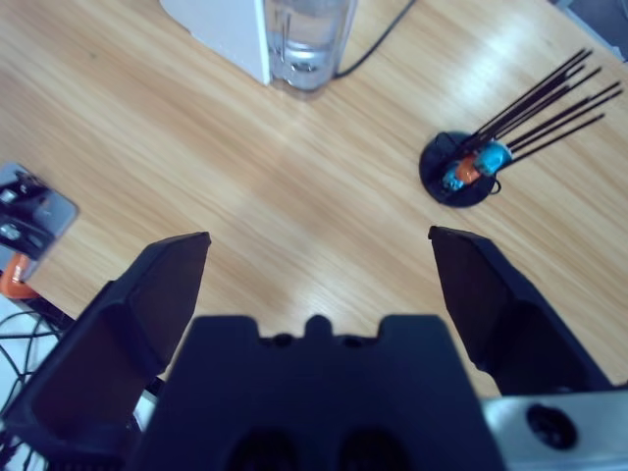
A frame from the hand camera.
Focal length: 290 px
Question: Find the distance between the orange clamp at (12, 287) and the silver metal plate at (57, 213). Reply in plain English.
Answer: Estimated: 0.098 m.

